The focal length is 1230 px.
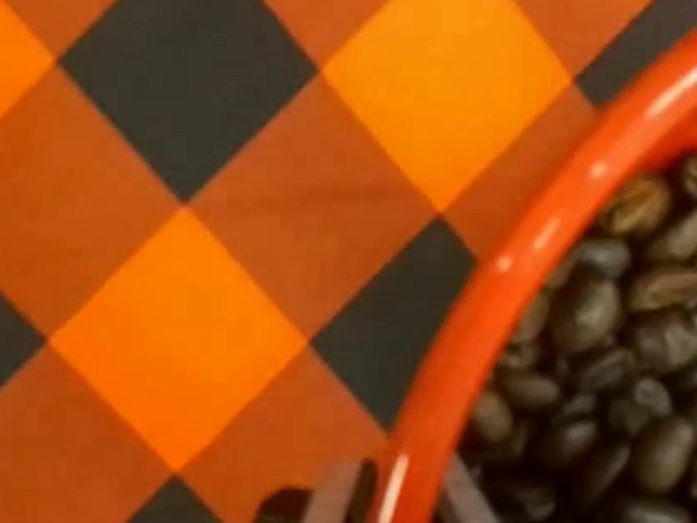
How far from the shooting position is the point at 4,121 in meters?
0.248

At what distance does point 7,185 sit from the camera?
0.820 ft

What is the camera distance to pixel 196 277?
0.265 meters

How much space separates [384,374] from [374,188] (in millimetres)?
42

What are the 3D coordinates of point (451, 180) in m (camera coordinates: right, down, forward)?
(0.022, -0.017, 0.281)

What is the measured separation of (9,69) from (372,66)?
0.077m

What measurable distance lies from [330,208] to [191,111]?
0.122ft

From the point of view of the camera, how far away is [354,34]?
27.0 cm

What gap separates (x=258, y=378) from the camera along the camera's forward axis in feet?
0.893

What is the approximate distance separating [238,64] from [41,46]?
1.63 inches

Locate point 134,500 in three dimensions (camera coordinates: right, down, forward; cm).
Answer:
(-4.7, 5.3, 26.6)

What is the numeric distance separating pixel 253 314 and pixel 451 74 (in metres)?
0.067

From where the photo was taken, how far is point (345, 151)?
272mm

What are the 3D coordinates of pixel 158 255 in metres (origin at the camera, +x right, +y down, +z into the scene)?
(-0.041, -0.001, 0.262)

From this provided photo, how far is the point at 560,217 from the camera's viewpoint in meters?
0.151

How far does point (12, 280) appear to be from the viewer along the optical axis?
25.2cm

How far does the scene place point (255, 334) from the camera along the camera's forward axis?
10.66 inches

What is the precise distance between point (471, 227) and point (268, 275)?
1.86 inches
